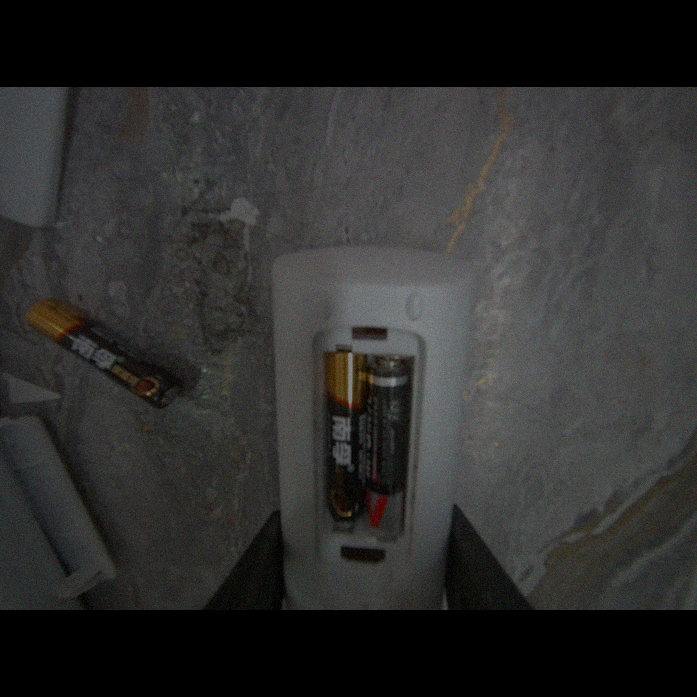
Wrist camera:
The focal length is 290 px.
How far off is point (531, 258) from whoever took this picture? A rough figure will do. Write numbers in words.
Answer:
seventy-eight millimetres
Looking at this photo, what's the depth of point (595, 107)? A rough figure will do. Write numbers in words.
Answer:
seventy-one millimetres
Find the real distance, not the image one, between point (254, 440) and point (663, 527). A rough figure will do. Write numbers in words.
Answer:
one hundred thirty-two millimetres
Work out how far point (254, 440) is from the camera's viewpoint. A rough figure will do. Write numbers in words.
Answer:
ninety-six millimetres
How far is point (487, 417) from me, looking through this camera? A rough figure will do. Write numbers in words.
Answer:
eighty-six millimetres
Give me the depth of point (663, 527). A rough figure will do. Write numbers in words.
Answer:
eighty-five millimetres
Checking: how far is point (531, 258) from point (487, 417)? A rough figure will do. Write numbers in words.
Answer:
forty-four millimetres
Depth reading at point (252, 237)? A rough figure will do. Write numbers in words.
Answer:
eighty-six millimetres
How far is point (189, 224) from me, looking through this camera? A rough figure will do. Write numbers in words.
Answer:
eighty-eight millimetres
